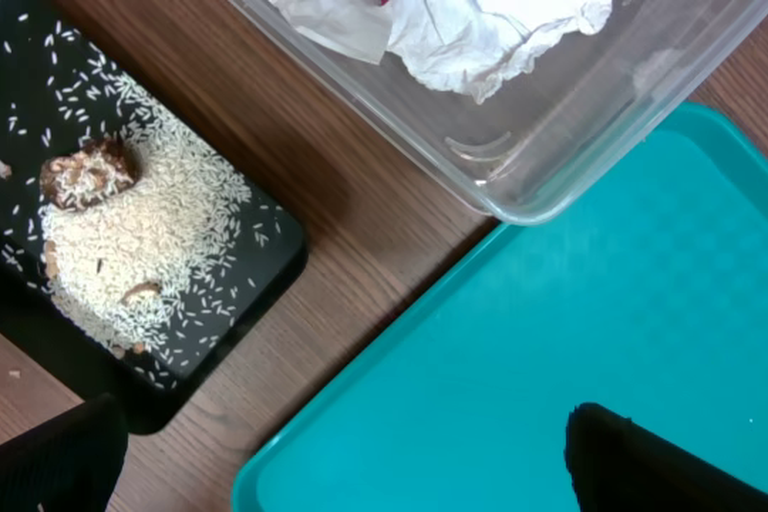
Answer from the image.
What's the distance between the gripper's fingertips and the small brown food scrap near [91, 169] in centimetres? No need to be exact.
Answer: about 26 cm
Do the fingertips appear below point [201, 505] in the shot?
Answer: no
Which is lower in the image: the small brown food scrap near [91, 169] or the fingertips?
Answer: the fingertips
